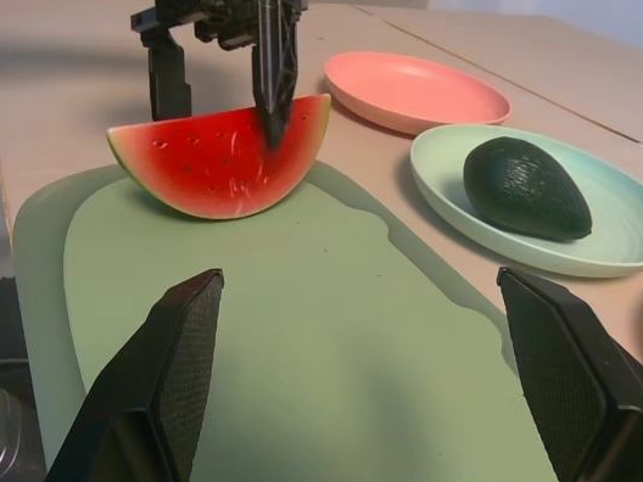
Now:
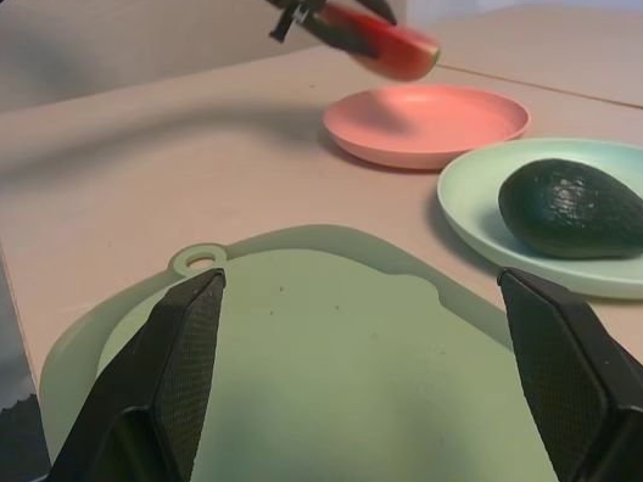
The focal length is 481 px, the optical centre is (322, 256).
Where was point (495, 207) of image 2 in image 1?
[459, 174]
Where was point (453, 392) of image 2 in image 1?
[386, 308]
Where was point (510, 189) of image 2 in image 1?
[476, 157]
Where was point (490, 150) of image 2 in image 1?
[468, 127]
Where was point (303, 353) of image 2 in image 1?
[263, 253]
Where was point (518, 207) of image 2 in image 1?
[479, 173]
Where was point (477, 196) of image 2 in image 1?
[445, 163]
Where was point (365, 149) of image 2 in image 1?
[356, 101]
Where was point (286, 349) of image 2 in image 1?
[248, 247]
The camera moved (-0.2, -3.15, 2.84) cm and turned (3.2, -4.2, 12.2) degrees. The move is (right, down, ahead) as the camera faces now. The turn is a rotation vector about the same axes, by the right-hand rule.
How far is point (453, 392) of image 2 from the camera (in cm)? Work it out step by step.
Match in image 1: (386, 308)
Lens distortion: small
Without the rotation = (386, 308) rotated by (-3.2, 4.2, -12.2) degrees = (435, 317)
Parallax in y = 317 - 392 = -75 px
Pixels from centre = 317 - 256 = 61 px
Depth = (focal length * move down - pixels from centre * move ahead) / parallax = (481 * (-3.15) - 61 * 2.84) / (-75) = (-1515.15 - 173.24) / (-75) = -1688.39 / (-75) = 22.5 cm
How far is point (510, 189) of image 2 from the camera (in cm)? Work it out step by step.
Match in image 1: (476, 157)
Lens distortion: small
Without the rotation = (476, 157) rotated by (-3.2, 4.2, -12.2) degrees = (491, 148)
Parallax in y = 148 - 189 = -41 px
Pixels from centre = 148 - 256 = -108 px
Depth = (focal length * move down - pixels from centre * move ahead) / parallax = (481 * (-3.15) - (-108) * 2.84) / (-41) = (-1515.15 - (-306.72)) / (-41) = -1208.43 / (-41) = 29.5 cm
